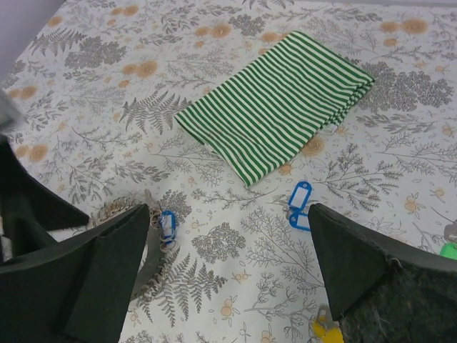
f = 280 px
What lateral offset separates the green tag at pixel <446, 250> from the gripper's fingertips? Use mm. right: 260 millimetres
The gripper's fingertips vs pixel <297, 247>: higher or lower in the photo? higher
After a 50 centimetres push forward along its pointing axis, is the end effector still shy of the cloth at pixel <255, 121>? no
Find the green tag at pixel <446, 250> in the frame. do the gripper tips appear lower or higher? higher
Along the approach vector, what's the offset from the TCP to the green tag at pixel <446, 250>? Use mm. 63 millimetres
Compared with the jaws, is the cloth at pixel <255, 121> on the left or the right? right
